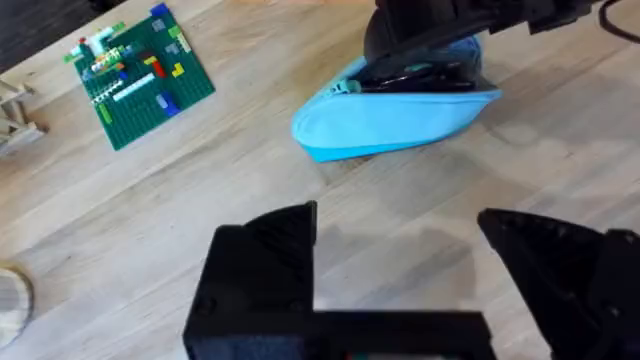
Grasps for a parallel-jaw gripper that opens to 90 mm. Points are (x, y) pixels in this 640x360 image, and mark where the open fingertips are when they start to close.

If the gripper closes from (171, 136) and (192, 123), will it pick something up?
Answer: No

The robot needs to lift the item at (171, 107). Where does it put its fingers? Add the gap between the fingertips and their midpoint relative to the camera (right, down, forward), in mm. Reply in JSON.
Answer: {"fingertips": [[155, 112], [181, 96]], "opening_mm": 42, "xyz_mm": [-204, -110, 501]}

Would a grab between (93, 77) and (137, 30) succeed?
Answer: Yes

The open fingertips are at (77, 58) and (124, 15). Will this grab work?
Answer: No

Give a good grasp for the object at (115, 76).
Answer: [[103, 88], [147, 40]]

